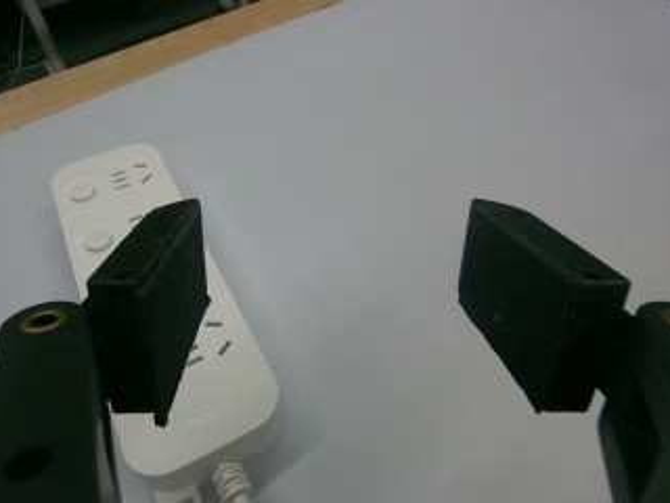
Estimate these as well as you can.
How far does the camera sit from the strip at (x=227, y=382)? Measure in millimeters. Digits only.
194
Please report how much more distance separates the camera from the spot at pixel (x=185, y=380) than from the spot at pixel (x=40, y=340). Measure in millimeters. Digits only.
128
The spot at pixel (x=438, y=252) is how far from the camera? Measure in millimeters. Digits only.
283
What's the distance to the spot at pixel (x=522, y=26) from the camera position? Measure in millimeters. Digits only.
473
